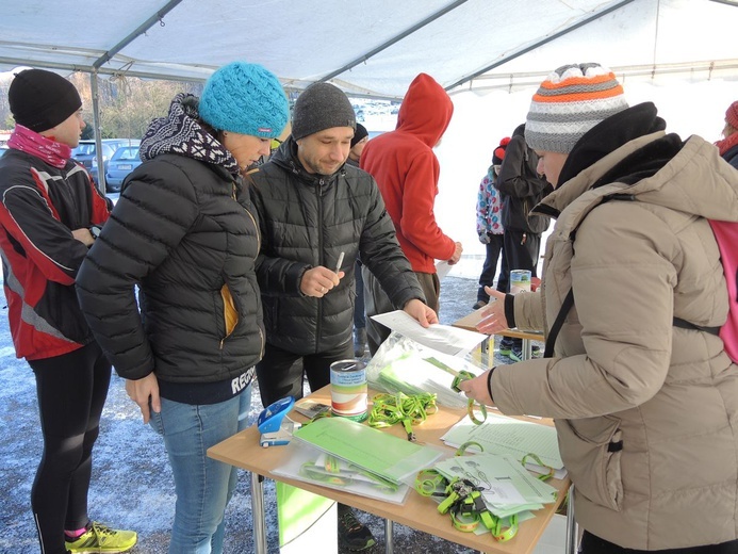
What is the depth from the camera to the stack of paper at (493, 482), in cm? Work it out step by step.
Edges: (433, 466), (555, 500)
Physical span across the view ~ 26.5 cm
Apparent span = sqrt((555 - 433)**2 + (500 - 466)**2) = 127 px
Focal length ~ 560 px
Distance from the camera = focal length * physical span / apparent span = 560 * 26.5 / 127 = 116.9 cm
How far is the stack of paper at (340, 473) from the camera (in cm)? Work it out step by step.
Edges: (286, 458), (408, 490)
Physical span across the view ~ 27.4 cm
Apparent span = sqrt((408 - 286)**2 + (490 - 458)**2) = 126 px
Distance from the camera = focal length * physical span / apparent span = 560 * 27.4 / 126 = 121.8 cm
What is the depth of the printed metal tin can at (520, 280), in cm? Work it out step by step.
Edges: (519, 269), (519, 293)
Physical span across the view ~ 11.6 cm
Apparent span = 293 - 269 = 24 px
Distance from the camera = focal length * physical span / apparent span = 560 * 11.6 / 24 = 270.7 cm
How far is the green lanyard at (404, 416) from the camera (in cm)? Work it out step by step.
Edges: (369, 410), (437, 410)
Physical span across the view ~ 18.5 cm
Apparent span = 437 - 369 = 68 px
Distance from the camera = focal length * physical span / apparent span = 560 * 18.5 / 68 = 152.4 cm
